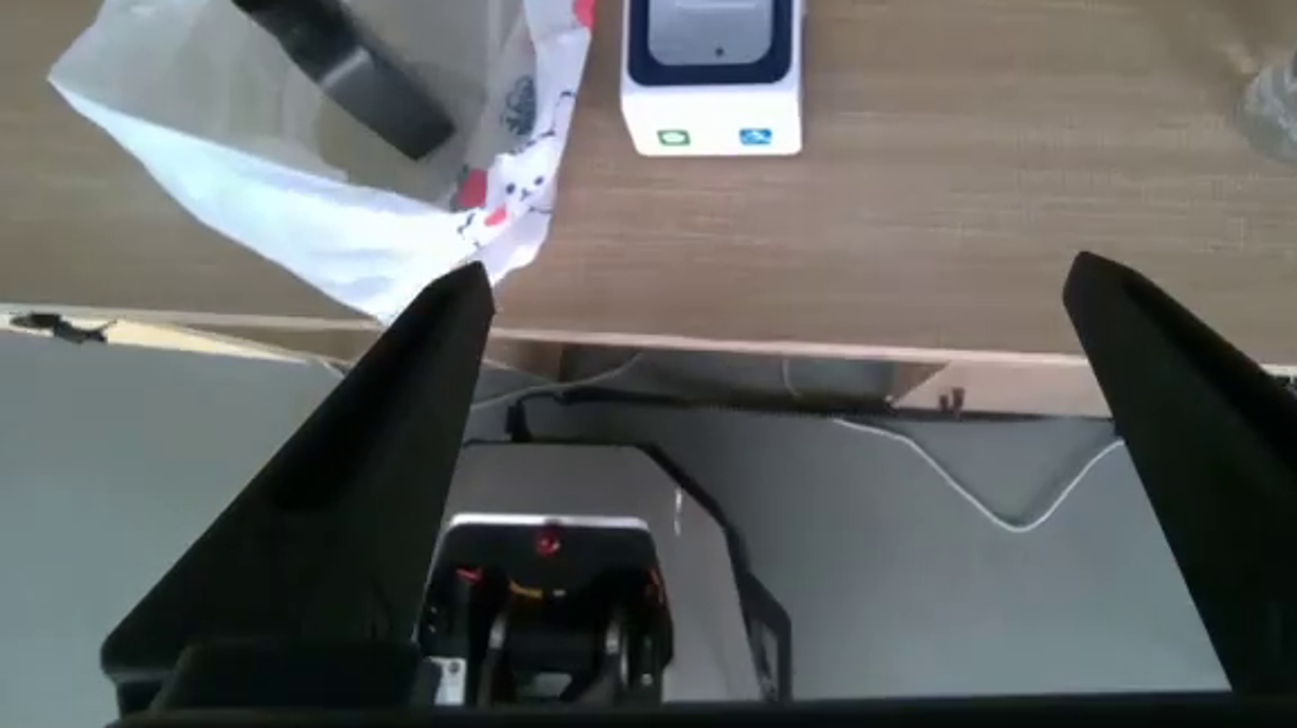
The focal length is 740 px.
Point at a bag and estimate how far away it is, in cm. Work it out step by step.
Location: (270, 167)
Opposite edges: (93, 121), (569, 121)
Apparent span = 569 - 93 = 476 px
Physical span: about 22.9 cm
Depth = focal length * physical span / apparent span = 740 * 22.9 / 476 = 35.6 cm
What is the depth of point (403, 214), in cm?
33.9
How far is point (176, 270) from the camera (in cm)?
45.0
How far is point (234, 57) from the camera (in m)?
0.42
